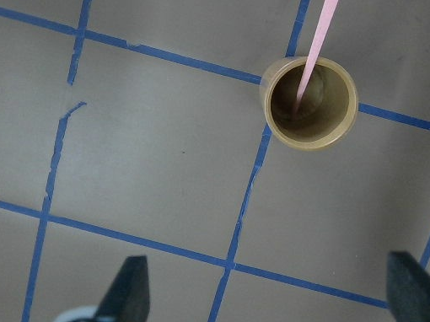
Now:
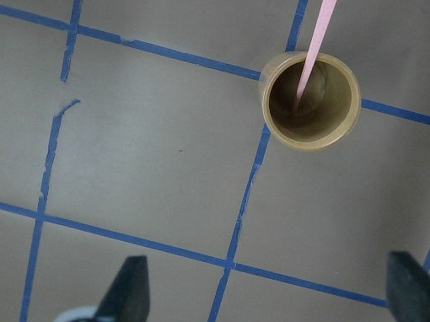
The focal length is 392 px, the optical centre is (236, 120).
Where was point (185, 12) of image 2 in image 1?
[189, 18]
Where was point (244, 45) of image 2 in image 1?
[245, 51]
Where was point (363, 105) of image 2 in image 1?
[360, 109]
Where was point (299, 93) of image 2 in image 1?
[299, 96]
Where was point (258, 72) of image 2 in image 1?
[259, 77]
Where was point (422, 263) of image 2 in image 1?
[420, 263]
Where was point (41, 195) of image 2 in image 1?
[46, 195]
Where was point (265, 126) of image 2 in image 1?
[266, 127]
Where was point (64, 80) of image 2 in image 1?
[71, 83]
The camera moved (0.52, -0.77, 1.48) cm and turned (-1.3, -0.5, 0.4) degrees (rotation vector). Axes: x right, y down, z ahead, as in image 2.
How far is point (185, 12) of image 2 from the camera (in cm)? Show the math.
In image 1: (189, 18)
Lens distortion: small
Corrected for the turn = (189, 18) rotated by (1.3, 0.5, -0.4) degrees = (191, 9)
Parallax in x = 191 - 185 = 6 px, too small to triangulate
Depth ≈ 43.6 cm
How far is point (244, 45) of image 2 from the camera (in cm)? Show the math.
In image 1: (245, 51)
Lens distortion: small
Corrected for the turn = (245, 51) rotated by (1.3, 0.5, -0.4) degrees = (248, 42)
Parallax in x = 248 - 244 = 4 px, too small to triangulate
Depth ≈ 44.0 cm
